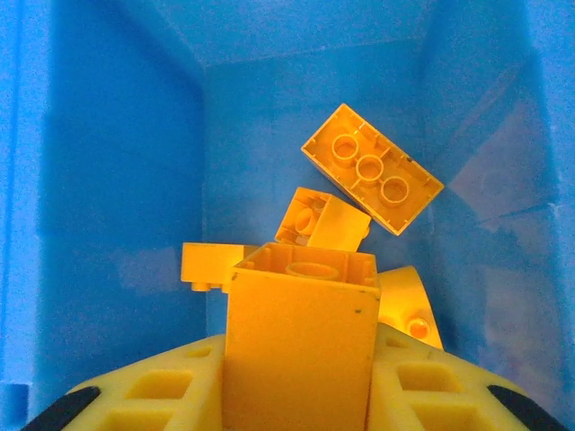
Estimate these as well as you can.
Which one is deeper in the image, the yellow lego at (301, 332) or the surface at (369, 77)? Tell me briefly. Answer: The surface at (369, 77) is farther.
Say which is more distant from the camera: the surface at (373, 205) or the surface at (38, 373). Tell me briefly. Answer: The surface at (373, 205) sits farther back.
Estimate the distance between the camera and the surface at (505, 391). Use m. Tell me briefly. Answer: Roughly 0.060 m.
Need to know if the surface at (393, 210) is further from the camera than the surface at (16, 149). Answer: yes
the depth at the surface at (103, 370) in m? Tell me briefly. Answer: Approximately 0.122 m.
